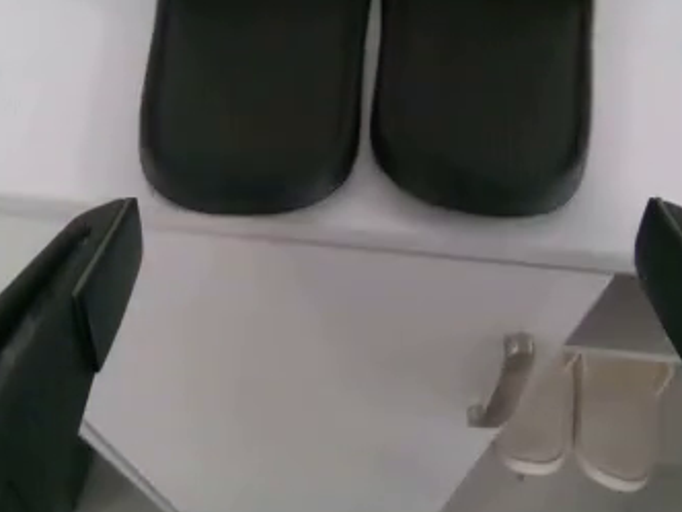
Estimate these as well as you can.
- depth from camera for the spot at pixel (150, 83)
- 24.0 cm
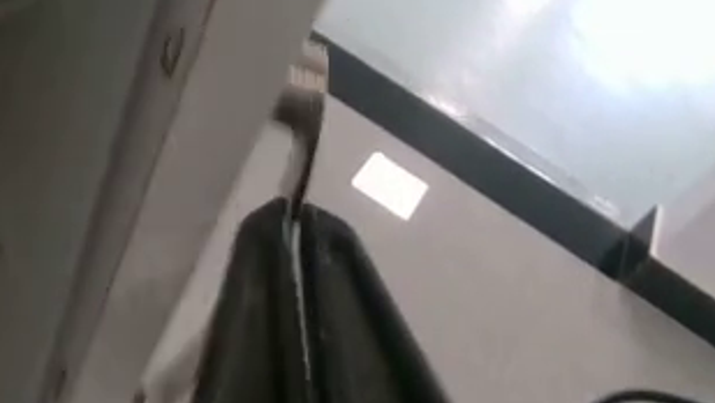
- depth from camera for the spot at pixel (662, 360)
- 123.1 cm
